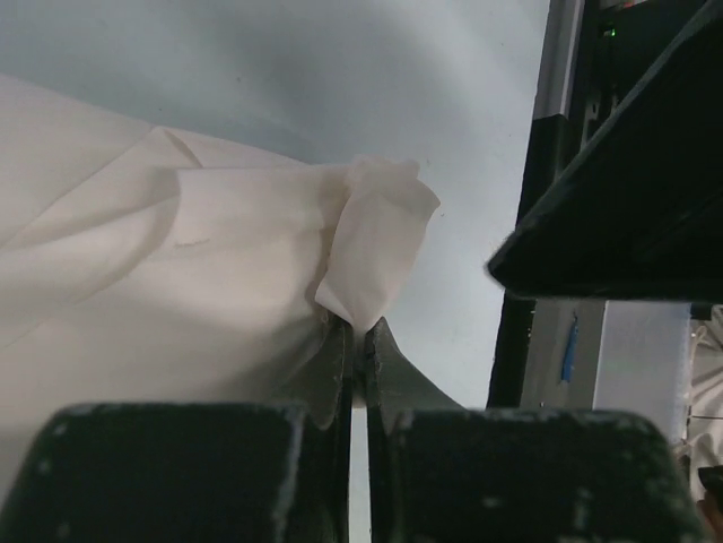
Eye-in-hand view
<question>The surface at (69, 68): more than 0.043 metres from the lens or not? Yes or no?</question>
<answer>yes</answer>
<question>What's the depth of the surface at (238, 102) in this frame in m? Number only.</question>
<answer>0.126</answer>
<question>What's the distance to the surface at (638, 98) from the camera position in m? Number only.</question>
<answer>0.088</answer>
